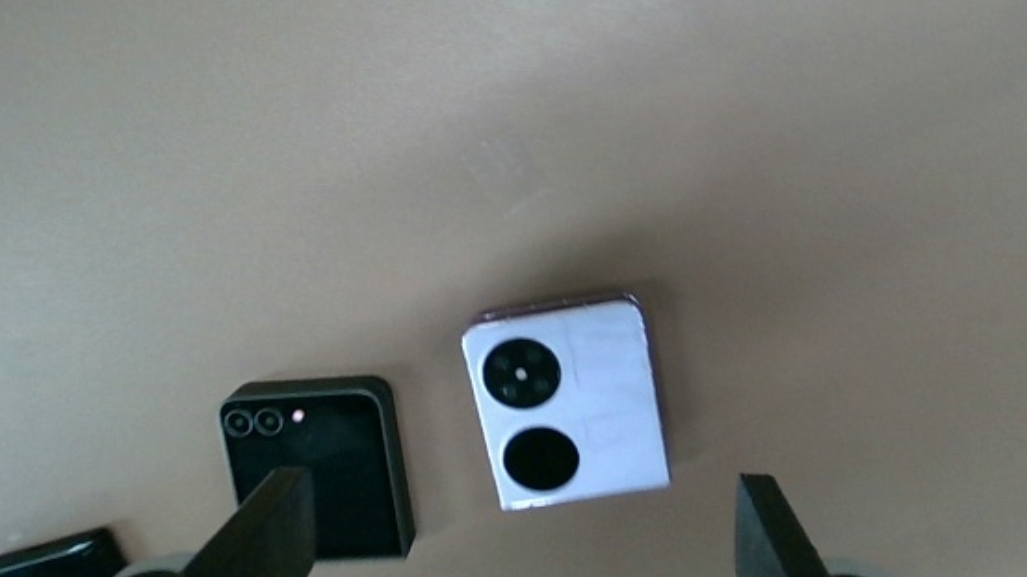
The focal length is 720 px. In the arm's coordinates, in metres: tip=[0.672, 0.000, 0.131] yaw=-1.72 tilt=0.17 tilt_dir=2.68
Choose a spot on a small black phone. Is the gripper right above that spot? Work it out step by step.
Small black phone: pixel (333, 427)
Where the gripper would land: (564, 281)
Gap right in the picture ≈ -0.098 m
Gap up in the picture ≈ -0.058 m
Picture right, in the arm's axes = (cos(yaw), sin(yaw)) = (cos(-1.72), sin(-1.72)) = (-0.149, -0.989)
Picture up, in the arm's axes = (-sin(yaw), cos(yaw)) = (0.989, -0.149)
Move = gap right * picture right + gap up * picture up = -0.098 * (-0.149, -0.989) + (-0.058) * (0.989, -0.149) = (-0.043, 0.106) m
Target = tip + move = (0.672, 0.000) + (-0.043, 0.106) = (0.629, 0.106) m
Length of the move = sqrt((-0.043)^2 + 0.106^2) = 0.114 m
Lined up (within 0.02 m)? 0.114 >= 0.02, so no
